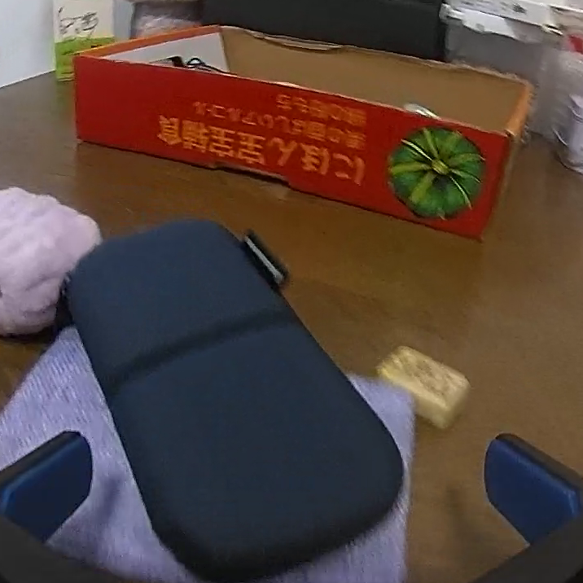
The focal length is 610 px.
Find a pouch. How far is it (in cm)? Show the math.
Position in the image: (225, 392)
Endpoints: (119, 439), (326, 353)
Apparent span = √((326 − 119)² + (439 − 353)²) = 224 px
True span ≈ 6.8 cm
Distance from the camera = focal length × true span ÷ apparent span = 610 × 6.8 ÷ 224 = 18.5 cm
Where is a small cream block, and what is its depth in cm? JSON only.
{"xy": [424, 384], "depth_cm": 22.1}
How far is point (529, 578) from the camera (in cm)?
6.2
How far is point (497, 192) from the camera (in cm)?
34.0
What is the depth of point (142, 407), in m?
0.168
